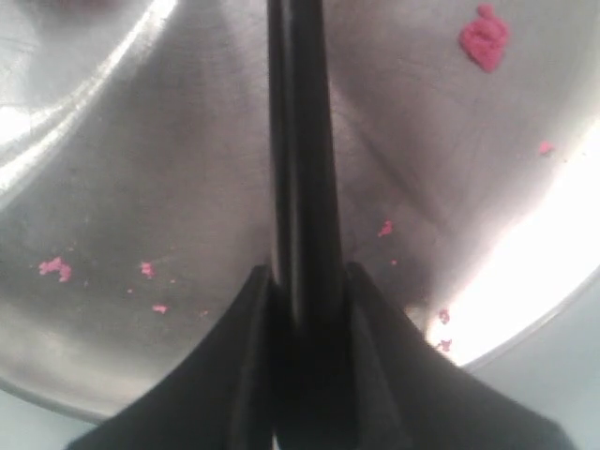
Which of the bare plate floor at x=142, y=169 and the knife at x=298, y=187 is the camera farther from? bare plate floor
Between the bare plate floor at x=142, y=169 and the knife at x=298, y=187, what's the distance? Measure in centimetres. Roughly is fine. 5
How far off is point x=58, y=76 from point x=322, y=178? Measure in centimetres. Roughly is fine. 8
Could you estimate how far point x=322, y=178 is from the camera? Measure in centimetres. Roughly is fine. 11
